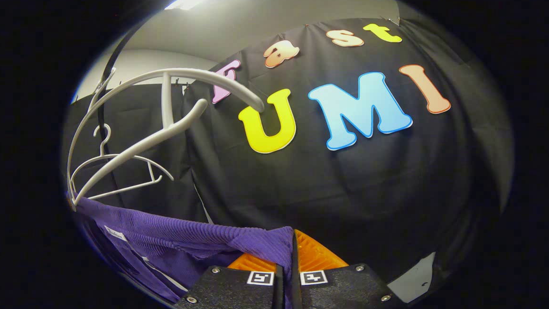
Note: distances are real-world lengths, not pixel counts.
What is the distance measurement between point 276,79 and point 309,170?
1.784 ft

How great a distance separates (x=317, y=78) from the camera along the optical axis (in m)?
0.583

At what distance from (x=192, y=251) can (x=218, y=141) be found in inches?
31.65

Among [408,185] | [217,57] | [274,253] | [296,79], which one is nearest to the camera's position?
[274,253]

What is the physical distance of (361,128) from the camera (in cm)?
47.2

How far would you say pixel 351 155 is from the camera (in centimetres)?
49.1

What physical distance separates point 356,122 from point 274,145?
35.8cm

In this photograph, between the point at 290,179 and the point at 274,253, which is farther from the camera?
the point at 290,179

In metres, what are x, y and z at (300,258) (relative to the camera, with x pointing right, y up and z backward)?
(0.017, -0.084, -0.083)

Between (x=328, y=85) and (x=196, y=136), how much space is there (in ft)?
2.706

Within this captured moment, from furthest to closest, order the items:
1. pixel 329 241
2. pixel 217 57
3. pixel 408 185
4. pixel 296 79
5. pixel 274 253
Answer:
pixel 217 57
pixel 296 79
pixel 329 241
pixel 408 185
pixel 274 253

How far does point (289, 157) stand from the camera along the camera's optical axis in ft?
2.055

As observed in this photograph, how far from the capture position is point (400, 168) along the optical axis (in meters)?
0.396

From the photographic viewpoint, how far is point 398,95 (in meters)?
0.398

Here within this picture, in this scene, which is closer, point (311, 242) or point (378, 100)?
point (311, 242)

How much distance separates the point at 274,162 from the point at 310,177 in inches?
6.91

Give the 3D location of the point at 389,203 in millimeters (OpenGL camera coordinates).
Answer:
(413, -201, -407)

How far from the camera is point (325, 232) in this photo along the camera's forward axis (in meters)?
0.523

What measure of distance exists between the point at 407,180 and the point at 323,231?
407 mm

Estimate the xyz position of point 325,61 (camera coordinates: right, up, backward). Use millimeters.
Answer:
(230, 509, -567)

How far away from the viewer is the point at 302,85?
62.2 centimetres

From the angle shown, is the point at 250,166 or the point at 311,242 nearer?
the point at 311,242

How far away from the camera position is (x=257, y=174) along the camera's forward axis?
2.310ft
